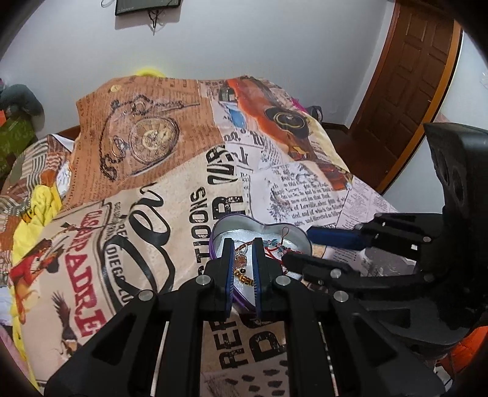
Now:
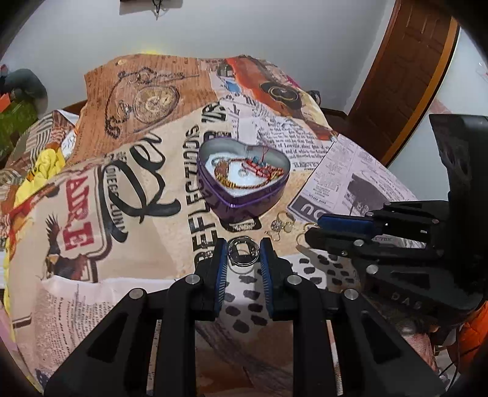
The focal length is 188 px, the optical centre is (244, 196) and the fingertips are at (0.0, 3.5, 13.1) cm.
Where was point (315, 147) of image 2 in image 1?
[332, 202]
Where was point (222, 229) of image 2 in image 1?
[243, 326]
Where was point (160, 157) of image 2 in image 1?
[165, 226]
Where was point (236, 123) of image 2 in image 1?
[248, 182]
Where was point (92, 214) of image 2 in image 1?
[101, 301]
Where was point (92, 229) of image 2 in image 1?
[105, 316]
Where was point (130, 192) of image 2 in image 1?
[137, 273]
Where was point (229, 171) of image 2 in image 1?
[247, 263]
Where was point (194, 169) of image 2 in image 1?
[205, 249]
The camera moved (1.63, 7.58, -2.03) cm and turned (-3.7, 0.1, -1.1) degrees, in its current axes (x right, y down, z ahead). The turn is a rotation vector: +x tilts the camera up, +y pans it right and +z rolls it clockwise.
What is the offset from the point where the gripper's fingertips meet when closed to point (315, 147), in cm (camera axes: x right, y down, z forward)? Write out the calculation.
In image 1: (332, 202)
Lens distortion: too large to triangulate
Depth: about 29.0 cm
Right of the camera: about 11.9 cm
Down from the camera: about -8.1 cm
From the fingertips = (right, down, depth) - fingertips = (11.9, -8.1, 29.0) - (0.0, 3.5, 13.1) = (11.9, -11.6, 15.9) cm
Would the fingertips close on that exact spot? no
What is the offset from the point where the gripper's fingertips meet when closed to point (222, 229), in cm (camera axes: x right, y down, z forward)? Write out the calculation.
In image 1: (243, 326)
Lens distortion: too large to triangulate
Depth: about 16.2 cm
Right of the camera = (x - centre x) * depth / focal length = (222 - 244) * 16.2 / 188 = -1.9 cm
Down from the camera = (y - centre y) * depth / focal length = (229 - 196) * 16.2 / 188 = 2.8 cm
From the fingertips = (right, down, depth) - fingertips = (-1.9, 2.8, 16.2) - (0.0, 3.5, 13.1) = (-1.9, -0.7, 3.1) cm
Would the fingertips close on that exact spot? no
